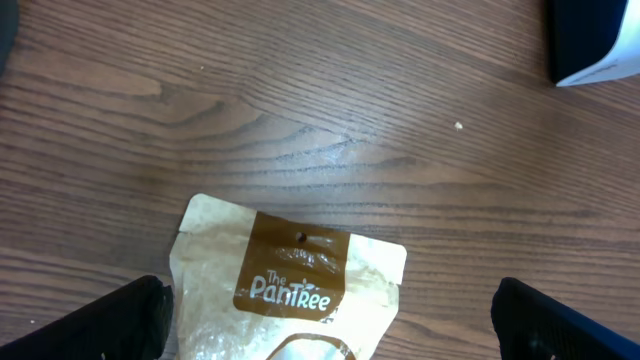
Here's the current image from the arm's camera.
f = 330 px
distance camera point <610, 25> Around 8.4 inches.
Please compare point <435, 111> and point <59, 185> and say which is nearer to the camera. Point <59, 185>.
Which object lies further away from the lens, point <159, 290> or point <429, 307>? Point <429, 307>.
How far would I have to move to get from point <59, 185> to point <435, 111> in a straight line? Around 10.4 inches.
